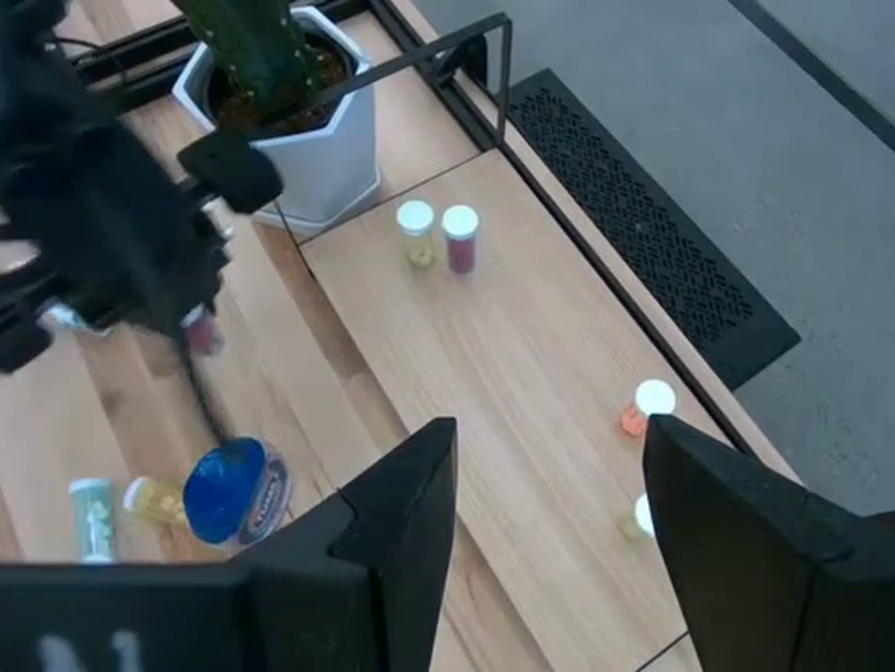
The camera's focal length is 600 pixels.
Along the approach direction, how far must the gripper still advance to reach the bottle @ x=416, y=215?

~35.1 centimeters

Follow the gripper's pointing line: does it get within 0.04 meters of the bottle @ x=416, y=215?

nope

